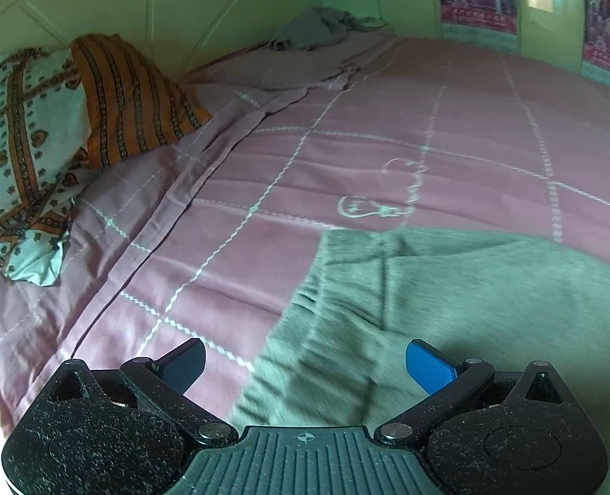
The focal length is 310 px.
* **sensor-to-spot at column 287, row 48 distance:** 76.7 centimetres
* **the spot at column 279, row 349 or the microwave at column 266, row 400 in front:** Not in the image
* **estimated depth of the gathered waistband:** 19.6 centimetres
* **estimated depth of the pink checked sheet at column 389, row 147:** 30.8 centimetres
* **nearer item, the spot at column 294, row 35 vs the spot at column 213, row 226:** The spot at column 213, row 226
